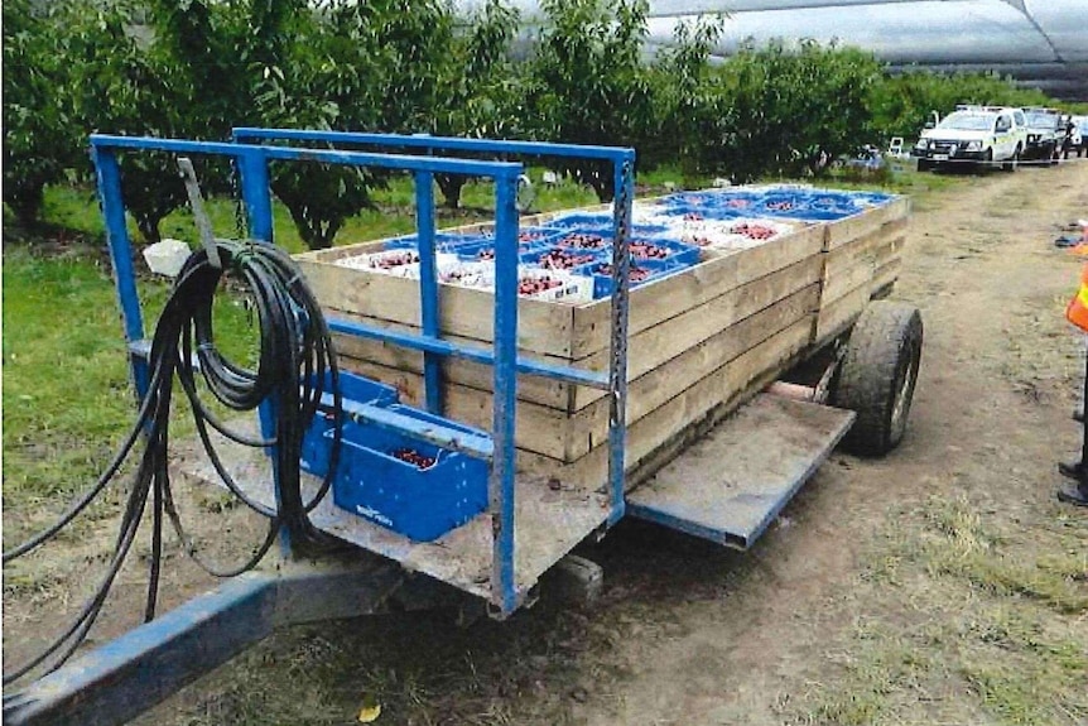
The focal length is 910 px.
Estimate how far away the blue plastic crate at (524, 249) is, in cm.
377.3
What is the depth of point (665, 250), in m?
3.775
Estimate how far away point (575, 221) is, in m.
4.742
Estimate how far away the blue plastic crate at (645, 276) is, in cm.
343.2
